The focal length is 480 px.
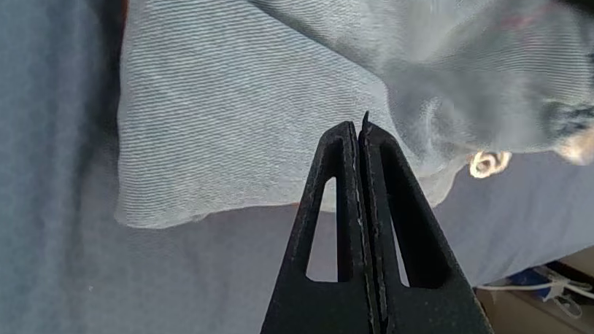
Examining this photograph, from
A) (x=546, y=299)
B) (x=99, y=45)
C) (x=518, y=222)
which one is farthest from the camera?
(x=546, y=299)

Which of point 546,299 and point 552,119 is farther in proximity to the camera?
point 546,299

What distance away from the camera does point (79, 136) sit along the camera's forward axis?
191 mm

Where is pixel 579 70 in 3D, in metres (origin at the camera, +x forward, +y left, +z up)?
(0.201, -0.124, 0.042)

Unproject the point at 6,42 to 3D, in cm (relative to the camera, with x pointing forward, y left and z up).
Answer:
(16.3, 9.9, 4.3)

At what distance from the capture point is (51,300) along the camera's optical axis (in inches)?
8.52

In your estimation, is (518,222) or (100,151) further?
(518,222)

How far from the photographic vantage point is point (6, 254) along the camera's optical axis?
0.20 m

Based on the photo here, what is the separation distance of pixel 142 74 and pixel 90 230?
8.2 centimetres

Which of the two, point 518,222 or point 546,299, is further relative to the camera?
point 546,299

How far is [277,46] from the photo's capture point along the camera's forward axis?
0.576ft

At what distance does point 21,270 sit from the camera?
20.3 cm

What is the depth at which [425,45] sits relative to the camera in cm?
20.6

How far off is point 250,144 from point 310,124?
26 millimetres

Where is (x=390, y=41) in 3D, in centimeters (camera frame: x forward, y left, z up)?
(19.7, -3.9, 5.3)

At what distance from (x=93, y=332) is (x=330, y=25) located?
0.18 meters

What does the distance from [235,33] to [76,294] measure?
141 mm

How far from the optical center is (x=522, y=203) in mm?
391

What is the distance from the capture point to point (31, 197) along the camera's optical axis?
19.1 centimetres

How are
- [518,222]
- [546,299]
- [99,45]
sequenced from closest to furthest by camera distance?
[99,45]
[518,222]
[546,299]

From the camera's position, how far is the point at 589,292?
4.112 feet

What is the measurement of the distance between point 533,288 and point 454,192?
1.21 metres
